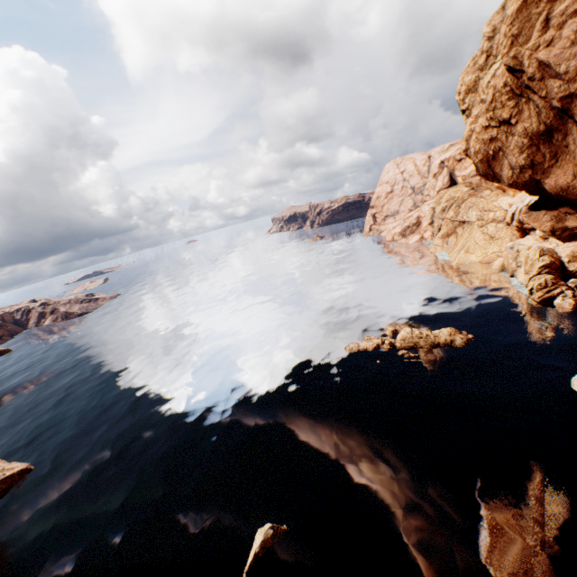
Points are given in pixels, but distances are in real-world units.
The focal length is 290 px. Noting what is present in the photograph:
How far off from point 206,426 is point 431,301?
43.8 metres

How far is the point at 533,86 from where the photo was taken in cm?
1582

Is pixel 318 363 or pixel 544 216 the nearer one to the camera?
pixel 544 216

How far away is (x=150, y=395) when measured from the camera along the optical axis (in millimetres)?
48469

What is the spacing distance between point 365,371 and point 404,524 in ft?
62.7

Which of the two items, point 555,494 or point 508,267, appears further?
point 508,267

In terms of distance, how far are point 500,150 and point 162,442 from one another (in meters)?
45.6

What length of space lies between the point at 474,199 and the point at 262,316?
199 ft

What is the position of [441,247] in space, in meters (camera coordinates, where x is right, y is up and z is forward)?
(41.28, 11.08, 77.94)

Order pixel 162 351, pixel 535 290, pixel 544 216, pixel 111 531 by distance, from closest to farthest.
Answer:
1. pixel 544 216
2. pixel 111 531
3. pixel 535 290
4. pixel 162 351

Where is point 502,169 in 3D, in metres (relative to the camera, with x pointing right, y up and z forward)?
(14.84, 8.22, 20.00)

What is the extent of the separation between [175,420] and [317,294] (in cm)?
4363

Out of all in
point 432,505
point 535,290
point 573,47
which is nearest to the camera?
point 573,47

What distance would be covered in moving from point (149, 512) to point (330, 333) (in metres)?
35.2

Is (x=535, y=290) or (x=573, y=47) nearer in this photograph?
(x=573, y=47)

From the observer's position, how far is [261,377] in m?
44.9

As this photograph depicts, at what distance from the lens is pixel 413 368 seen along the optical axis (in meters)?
37.9

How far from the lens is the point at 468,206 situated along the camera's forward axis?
240ft

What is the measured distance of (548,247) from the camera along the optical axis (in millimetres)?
44781

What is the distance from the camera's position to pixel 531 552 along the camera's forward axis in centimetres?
1862

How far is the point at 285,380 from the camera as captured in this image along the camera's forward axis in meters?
42.5

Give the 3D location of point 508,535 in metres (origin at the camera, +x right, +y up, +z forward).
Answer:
(14.99, -16.84, 19.70)

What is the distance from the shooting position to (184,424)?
39.2m
